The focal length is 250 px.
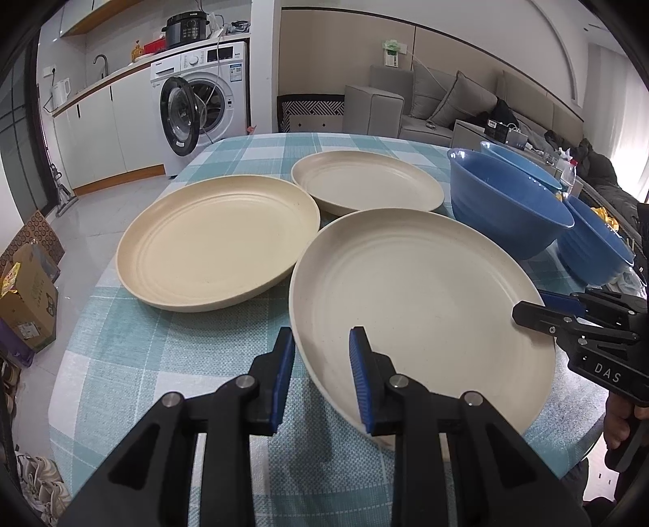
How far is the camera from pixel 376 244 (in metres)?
0.200

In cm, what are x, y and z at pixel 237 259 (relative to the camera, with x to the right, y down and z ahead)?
(-7.3, -0.9, 20.4)

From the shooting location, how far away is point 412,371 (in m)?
0.134

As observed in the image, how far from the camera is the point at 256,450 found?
4.17 inches

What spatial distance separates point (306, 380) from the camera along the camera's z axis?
140 millimetres

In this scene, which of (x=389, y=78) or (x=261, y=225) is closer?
(x=261, y=225)

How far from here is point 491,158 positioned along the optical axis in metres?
0.259

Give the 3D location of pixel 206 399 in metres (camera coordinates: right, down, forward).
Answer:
(-0.040, 0.045, 0.070)

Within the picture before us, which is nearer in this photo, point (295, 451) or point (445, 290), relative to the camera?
point (295, 451)

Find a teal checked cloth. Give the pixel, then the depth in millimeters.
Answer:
(162, 357), 139 millimeters

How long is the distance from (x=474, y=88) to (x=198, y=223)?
1799 mm

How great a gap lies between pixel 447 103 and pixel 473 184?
1635 millimetres

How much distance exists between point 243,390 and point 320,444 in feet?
0.244

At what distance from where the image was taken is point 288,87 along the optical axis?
154.8 centimetres

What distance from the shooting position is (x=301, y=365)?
148 millimetres

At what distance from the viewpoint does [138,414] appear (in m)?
0.106

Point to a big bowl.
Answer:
[507,203]

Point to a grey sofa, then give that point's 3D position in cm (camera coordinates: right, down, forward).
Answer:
(446, 101), at (82.8, -112.1, 123.6)

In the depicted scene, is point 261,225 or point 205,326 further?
point 261,225

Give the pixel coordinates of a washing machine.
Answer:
[203,97]

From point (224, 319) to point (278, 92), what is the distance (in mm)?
1974
